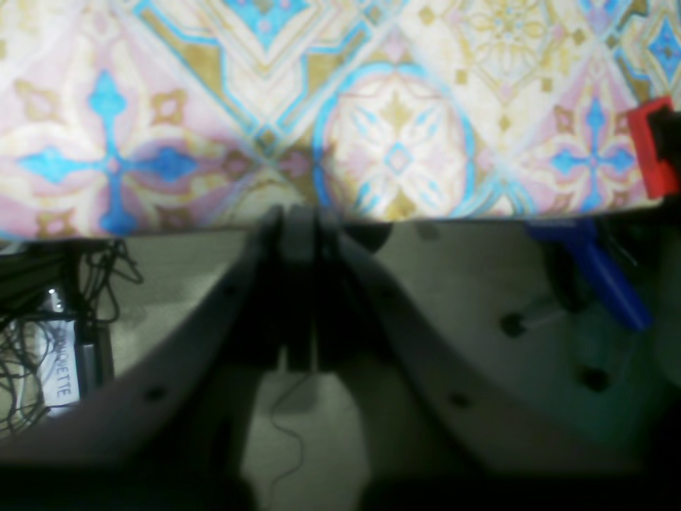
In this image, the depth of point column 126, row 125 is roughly 14.4 centimeters.
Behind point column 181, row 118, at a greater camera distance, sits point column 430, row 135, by 4.5 centimeters.
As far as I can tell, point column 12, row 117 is 13.0 centimeters from the camera.
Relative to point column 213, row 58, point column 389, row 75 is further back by 3.1 centimeters.
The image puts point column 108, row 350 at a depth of 82.1 centimeters.
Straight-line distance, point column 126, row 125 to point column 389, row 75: 11.9 centimeters.
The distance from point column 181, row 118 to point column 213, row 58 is 2.9 centimeters.
